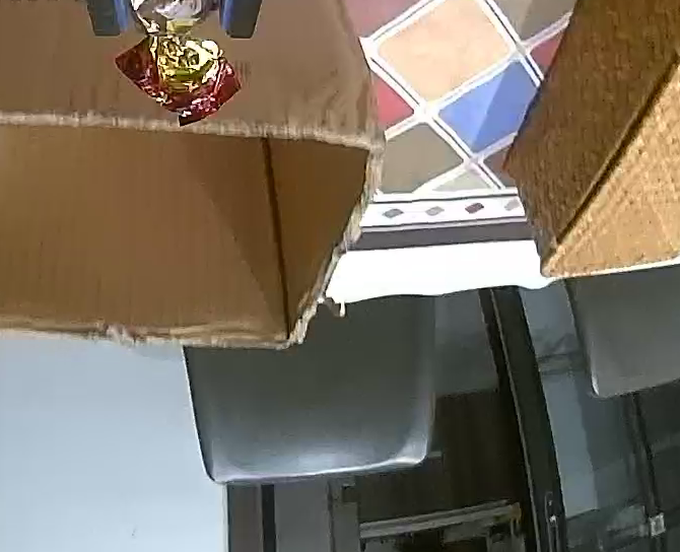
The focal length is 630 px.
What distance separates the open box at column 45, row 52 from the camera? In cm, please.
It's about 16.2 cm away.

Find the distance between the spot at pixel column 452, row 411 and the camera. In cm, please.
349.8 cm or so.

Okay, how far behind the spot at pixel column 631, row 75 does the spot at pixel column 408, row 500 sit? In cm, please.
Looks like 295.2 cm.

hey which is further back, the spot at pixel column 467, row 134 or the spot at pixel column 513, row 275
The spot at pixel column 513, row 275 is further away.

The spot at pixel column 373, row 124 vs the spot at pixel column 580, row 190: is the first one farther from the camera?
no

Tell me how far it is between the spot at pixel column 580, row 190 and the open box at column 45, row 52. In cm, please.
The distance is about 31.6 cm.

